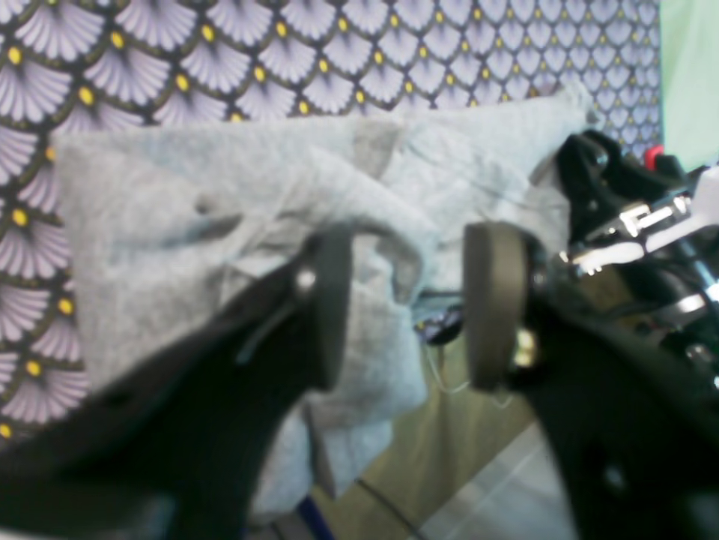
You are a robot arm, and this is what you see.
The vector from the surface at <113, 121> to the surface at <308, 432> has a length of 17 cm.
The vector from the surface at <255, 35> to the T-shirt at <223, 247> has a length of 12 cm.
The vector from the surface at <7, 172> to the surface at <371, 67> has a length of 18 cm.
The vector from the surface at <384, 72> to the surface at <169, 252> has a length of 17 cm.
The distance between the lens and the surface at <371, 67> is 25 cm.
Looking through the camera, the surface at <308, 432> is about 20 cm away.
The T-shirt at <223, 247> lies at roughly 18 cm from the camera.
